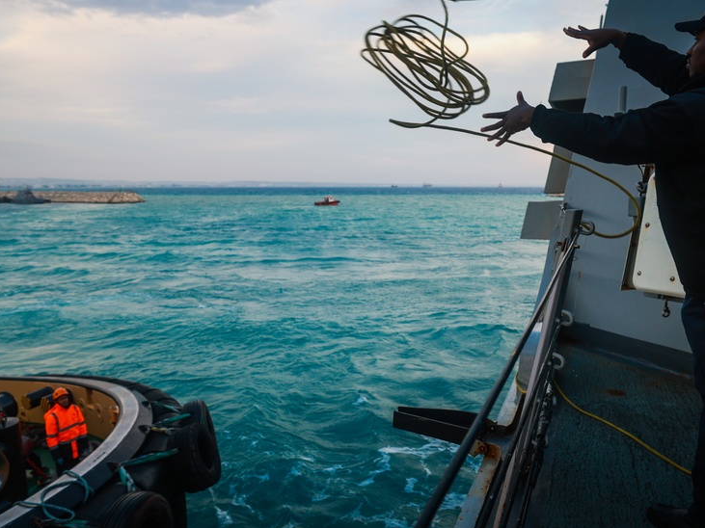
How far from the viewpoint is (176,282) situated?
2442cm

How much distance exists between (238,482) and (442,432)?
6.09 meters

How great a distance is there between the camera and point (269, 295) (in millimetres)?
21454

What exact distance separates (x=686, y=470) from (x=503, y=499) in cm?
101

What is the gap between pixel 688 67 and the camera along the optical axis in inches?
88.8

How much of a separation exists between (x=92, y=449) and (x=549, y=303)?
5547 mm

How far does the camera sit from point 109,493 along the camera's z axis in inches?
168

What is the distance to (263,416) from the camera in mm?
10528

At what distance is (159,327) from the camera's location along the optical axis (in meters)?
16.9

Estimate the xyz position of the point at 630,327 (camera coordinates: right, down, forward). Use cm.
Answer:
(231, 52, 428)

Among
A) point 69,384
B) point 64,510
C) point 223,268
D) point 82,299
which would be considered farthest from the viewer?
point 223,268

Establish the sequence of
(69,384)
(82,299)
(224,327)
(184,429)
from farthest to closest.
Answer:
1. (82,299)
2. (224,327)
3. (69,384)
4. (184,429)

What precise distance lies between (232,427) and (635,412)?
820 cm

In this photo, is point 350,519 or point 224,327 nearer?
point 350,519

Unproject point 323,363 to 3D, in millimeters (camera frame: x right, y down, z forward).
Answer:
(-733, 2563, 13569)

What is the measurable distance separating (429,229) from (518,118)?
50.3m

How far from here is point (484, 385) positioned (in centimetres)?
1190

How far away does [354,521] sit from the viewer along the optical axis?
23.4 ft

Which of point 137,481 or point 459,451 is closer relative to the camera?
point 459,451

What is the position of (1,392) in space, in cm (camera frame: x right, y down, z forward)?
(-450, 165, 693)

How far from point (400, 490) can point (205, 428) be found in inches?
139

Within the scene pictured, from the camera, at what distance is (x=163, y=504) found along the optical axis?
432 cm

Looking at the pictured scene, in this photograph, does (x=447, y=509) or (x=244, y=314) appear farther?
(x=244, y=314)
